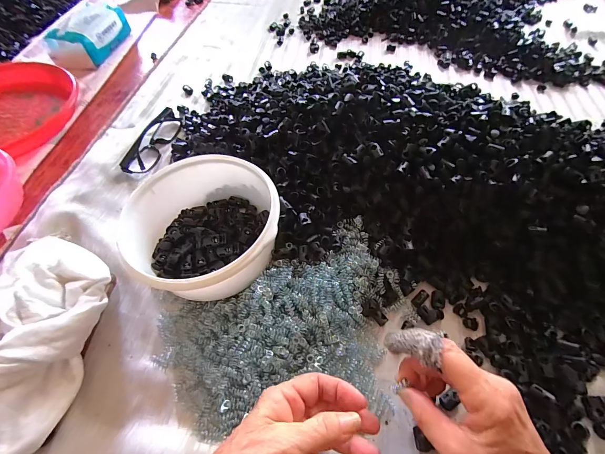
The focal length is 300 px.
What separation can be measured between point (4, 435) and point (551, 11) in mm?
1159

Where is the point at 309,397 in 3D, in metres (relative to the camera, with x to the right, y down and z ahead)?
(0.006, 0.138, 0.240)

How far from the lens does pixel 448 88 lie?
398 mm

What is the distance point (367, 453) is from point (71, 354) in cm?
28.1

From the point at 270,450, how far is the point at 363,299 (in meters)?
0.170

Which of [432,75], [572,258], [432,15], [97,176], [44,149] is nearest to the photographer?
[572,258]

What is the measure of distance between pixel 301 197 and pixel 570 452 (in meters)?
0.339

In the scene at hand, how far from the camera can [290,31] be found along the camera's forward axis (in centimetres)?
66.6

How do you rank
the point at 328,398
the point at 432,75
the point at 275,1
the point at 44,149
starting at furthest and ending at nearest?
the point at 275,1 → the point at 432,75 → the point at 44,149 → the point at 328,398

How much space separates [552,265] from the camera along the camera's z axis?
0.319 m

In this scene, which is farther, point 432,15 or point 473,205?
point 432,15

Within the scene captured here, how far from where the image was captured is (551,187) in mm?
323

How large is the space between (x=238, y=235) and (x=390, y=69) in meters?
0.447

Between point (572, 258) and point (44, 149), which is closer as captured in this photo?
point (572, 258)

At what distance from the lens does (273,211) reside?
29.8 centimetres

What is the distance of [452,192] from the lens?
33.6 cm

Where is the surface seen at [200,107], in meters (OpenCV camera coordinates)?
(-0.182, -0.212, 0.525)

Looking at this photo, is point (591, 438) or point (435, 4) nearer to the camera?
point (591, 438)

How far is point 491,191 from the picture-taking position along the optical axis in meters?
0.328

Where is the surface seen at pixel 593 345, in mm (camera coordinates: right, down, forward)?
(290, 118, 295)

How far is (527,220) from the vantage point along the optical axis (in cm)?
32.5

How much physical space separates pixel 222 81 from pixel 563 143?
53.8 cm

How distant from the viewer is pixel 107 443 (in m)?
0.262
